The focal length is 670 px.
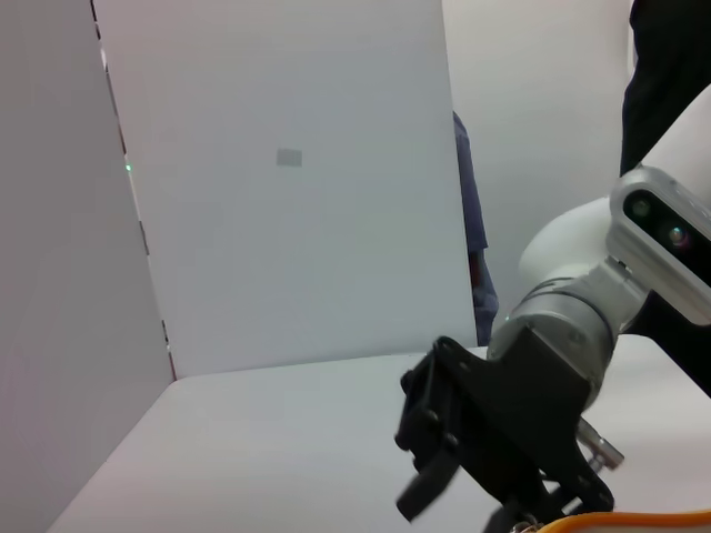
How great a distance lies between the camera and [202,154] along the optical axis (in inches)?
32.17

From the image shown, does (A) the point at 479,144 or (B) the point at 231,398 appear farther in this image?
(A) the point at 479,144

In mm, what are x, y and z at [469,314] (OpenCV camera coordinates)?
(153, 57, 854)

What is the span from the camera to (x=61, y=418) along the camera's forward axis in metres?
0.627

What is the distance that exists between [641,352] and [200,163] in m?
0.554

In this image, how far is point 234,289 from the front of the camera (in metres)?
0.859

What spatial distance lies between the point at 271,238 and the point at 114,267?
18.6cm

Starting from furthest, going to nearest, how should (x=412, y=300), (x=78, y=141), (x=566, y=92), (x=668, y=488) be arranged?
(x=566, y=92), (x=412, y=300), (x=78, y=141), (x=668, y=488)

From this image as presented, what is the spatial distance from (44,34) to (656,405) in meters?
0.692

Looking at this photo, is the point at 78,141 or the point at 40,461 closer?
the point at 40,461

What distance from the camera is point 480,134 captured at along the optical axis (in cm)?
172.5

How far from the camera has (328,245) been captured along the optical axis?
839mm

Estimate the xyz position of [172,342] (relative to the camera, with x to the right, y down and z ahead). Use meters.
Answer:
(-0.227, 0.095, 0.879)

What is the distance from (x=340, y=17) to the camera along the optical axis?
0.771 metres

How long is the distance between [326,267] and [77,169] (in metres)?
0.306

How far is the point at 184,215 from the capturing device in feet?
2.746

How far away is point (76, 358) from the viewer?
66.3cm

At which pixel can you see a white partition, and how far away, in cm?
(289, 189), 82.3 cm
